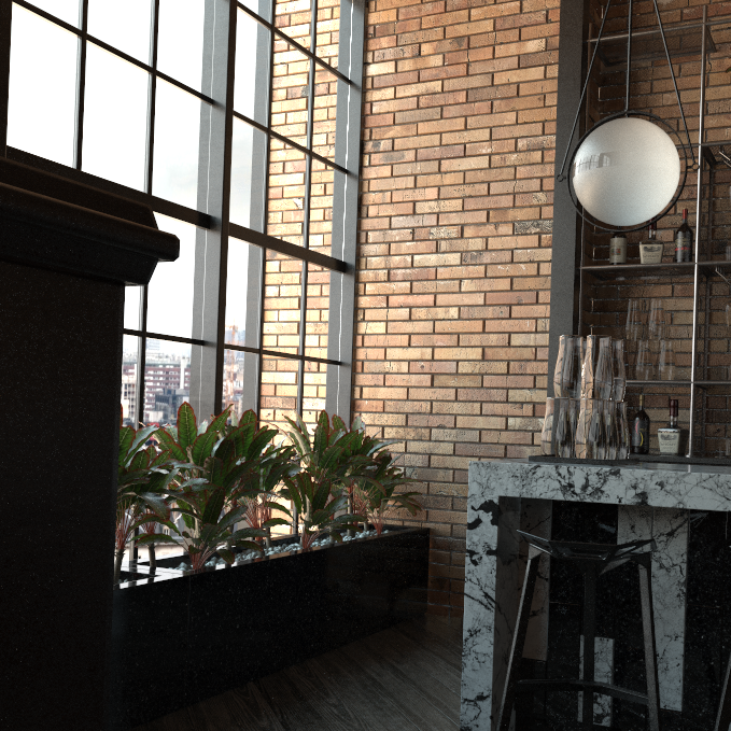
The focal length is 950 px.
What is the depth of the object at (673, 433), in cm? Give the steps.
Edges: (674, 398), (670, 455)
True size ≈ 28.2 cm
Apparent size = √((674 − 670)² + (455 − 398)²) = 57 px
Depth = focal length × true size / apparent size = 950 × 28.2 / 57 = 470.0 cm
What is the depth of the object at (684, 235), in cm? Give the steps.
Edges: (685, 208), (684, 262)
True size ≈ 27.2 cm
Apparent size = √((685 − 684)² + (262 − 208)²) = 54 px
Depth = focal length × true size / apparent size = 950 × 27.2 / 54 = 478.5 cm
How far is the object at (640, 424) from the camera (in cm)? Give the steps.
Edges: (642, 394), (639, 454)
True size ≈ 30.2 cm
Apparent size = √((642 − 639)² + (454 − 394)²) = 60 px
Depth = focal length × true size / apparent size = 950 × 30.2 / 60 = 478.2 cm
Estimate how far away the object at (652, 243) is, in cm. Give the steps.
Edges: (651, 221), (651, 265)
True size ≈ 22.1 cm
Apparent size = 265 − 221 = 44 px
Depth = focal length × true size / apparent size = 950 × 22.1 / 44 = 477.2 cm
